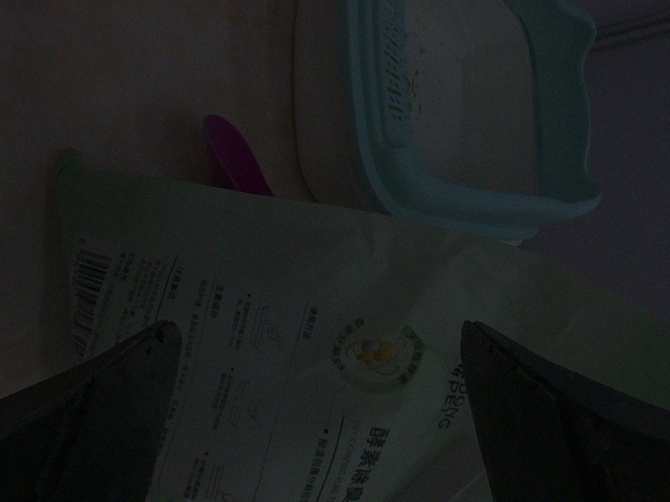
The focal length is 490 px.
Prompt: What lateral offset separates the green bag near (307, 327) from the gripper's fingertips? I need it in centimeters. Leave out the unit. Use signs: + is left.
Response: 0.6

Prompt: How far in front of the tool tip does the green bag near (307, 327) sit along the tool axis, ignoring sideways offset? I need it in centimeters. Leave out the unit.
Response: 6.0

